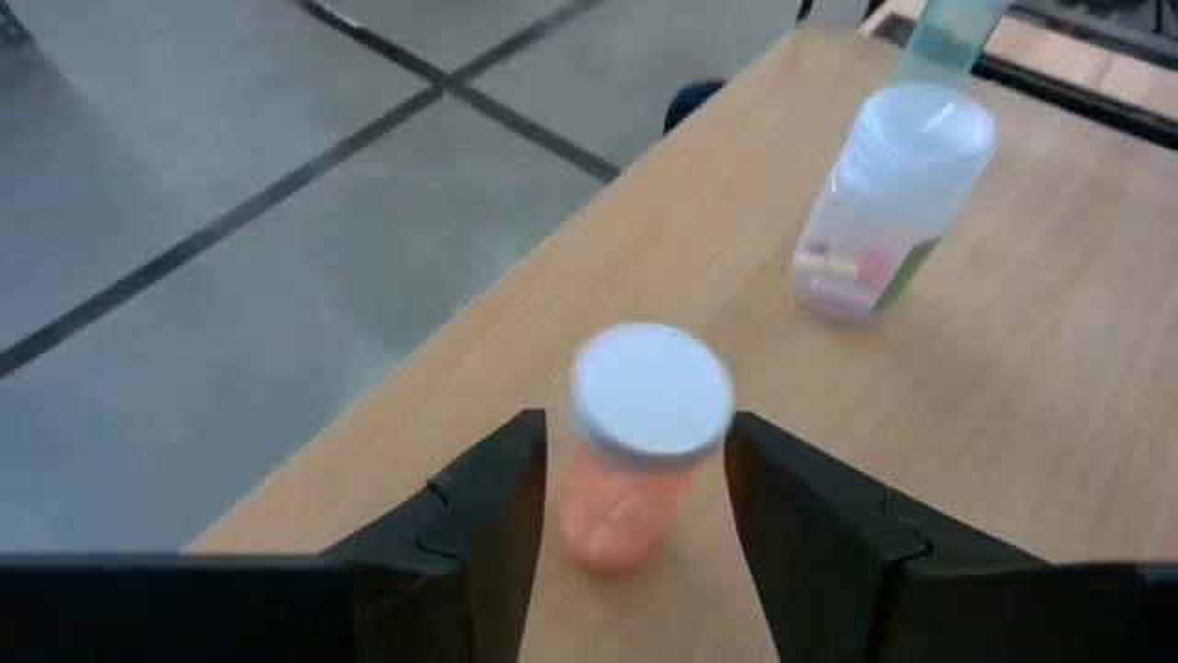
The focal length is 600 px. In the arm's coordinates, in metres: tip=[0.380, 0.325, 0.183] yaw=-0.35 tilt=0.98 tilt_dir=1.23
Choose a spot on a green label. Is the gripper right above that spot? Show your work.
Green label: pixel (906, 275)
Spot straight below the gripper: (648, 440)
Gap right in the image ~ 0.077 m
Gap up in the image ~ 0.062 m
Image right, in the arm's axes = (cos(yaw), sin(yaw)) = (cos(-0.35), sin(-0.35)) = (0.939, -0.343)
Image up, in the arm's axes = (-sin(yaw), cos(yaw)) = (0.343, 0.939)
Move = gap right * image right + gap up * image up = 0.077 * (0.939, -0.343) + 0.062 * (0.343, 0.939) = (0.094, 0.032) m
Target = tip + move = (0.380, 0.325) + (0.094, 0.032) = (0.474, 0.357) m
Length of the move = sqrt(0.094**2 + 0.032**2) = 0.099 m
Lined up (within 0.02 m)? 0.099 >= 0.02, so no
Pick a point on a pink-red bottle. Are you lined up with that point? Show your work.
Pink-red bottle: pixel (634, 483)
Spot straight below the gripper: (648, 440)
Gap right in the image ~ -0.003 m
Gap up in the image ~ -0.011 m
Image right, in the arm's axes = (cos(yaw), sin(yaw)) = (cos(-0.35), sin(-0.35)) = (0.939, -0.343)
Image up, in the arm's axes = (-sin(yaw), cos(yaw)) = (0.343, 0.939)
Move = gap right * image right + gap up * image up = -0.003 * (0.939, -0.343) + (-0.011) * (0.343, 0.939) = (-0.007, -0.009) m
Target = tip + move = (0.380, 0.325) + (-0.007, -0.009) = (0.373, 0.316) m
Length of the move = sqrt((-0.007)**2 + (-0.009)**2) = 0.011 m
Lined up (within 0.02 m)? 0.011 < 0.02, so yes
